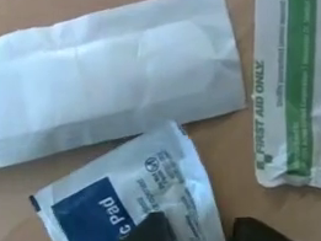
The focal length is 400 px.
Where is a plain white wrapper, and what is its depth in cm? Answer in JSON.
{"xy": [77, 75], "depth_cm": 10.3}
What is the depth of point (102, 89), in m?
0.103
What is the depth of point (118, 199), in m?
0.107
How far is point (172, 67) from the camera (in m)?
0.101
